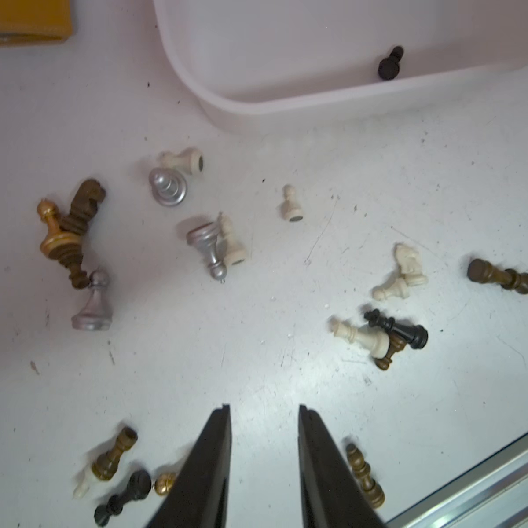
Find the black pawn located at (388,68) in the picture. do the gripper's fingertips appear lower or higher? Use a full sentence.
The gripper's fingertips are lower in the picture.
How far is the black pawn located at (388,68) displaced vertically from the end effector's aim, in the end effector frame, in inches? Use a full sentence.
In the wrist view, the vertical jog that puts the tool tip in line with the black pawn located at (388,68) is 4.3 inches up.
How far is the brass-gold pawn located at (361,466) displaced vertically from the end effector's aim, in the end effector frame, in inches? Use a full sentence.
In the wrist view, the vertical jog that puts the tool tip in line with the brass-gold pawn located at (361,466) is 5.7 inches down.
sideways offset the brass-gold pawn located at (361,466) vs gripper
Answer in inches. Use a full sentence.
The lateral shift required before the jaws line up with the brass-gold pawn located at (361,466) is 3.0 inches to the right.
